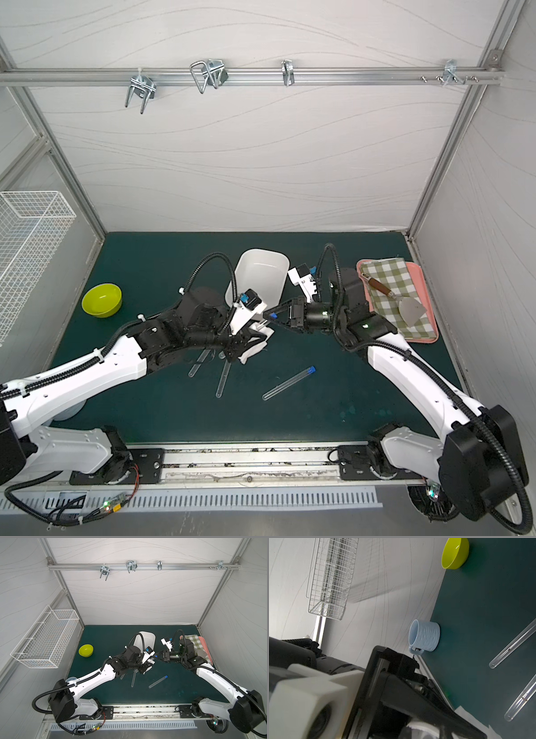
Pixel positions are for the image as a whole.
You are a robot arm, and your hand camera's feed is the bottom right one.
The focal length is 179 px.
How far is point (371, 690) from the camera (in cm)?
13.8
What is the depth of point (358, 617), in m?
0.674
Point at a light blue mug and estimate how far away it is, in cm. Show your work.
Location: (424, 637)
Edge pixels: (408, 636), (439, 641)
Apparent size = √((439 − 408)² + (641 − 636)²) = 31 px
Physical size ≈ 11.2 cm
Depth = focal length × physical size ÷ apparent size = 179 × 11.2 ÷ 31 = 64.7 cm
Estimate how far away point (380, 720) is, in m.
0.131
